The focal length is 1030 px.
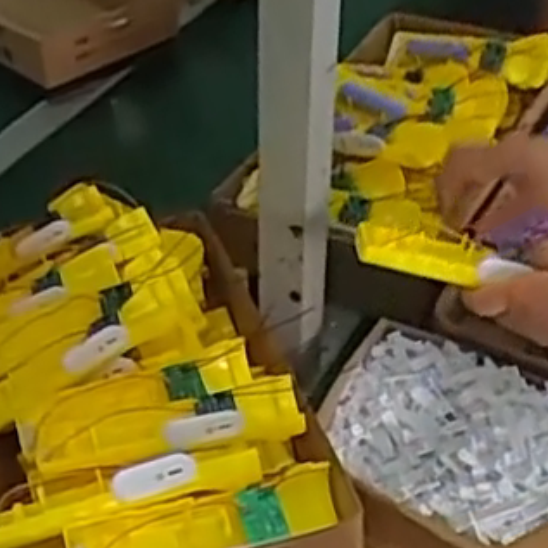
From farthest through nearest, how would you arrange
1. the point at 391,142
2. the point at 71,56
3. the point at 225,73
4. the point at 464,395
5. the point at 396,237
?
the point at 225,73 > the point at 71,56 > the point at 391,142 > the point at 464,395 > the point at 396,237

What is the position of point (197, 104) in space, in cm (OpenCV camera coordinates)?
(-8.7, -19.3, 117.9)

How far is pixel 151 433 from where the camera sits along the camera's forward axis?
603 mm

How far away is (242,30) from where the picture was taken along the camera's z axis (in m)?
1.223

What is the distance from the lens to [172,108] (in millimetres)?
1153

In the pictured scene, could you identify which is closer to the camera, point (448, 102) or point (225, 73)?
point (448, 102)

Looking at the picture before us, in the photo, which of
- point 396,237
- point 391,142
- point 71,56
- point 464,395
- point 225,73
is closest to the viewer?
point 396,237

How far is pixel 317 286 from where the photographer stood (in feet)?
2.434

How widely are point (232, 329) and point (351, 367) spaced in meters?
0.099

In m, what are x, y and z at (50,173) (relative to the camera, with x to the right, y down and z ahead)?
(-0.231, -0.104, 1.057)

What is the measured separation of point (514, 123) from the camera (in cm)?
99.3

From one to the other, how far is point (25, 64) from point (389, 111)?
35.7 centimetres

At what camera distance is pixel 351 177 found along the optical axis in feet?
2.854

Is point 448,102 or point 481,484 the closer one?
point 481,484

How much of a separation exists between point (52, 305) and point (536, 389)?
0.354 metres

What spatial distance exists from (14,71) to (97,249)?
0.324 m

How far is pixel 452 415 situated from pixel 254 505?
0.222 metres

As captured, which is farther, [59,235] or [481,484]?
[59,235]

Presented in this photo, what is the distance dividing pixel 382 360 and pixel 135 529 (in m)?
0.288

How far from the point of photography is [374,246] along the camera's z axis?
0.670 m

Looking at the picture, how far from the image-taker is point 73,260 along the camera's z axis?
29.95 inches

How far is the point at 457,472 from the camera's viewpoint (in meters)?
0.711

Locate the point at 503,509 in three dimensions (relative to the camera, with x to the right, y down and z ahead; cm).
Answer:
(15.2, 15.6, 68.8)
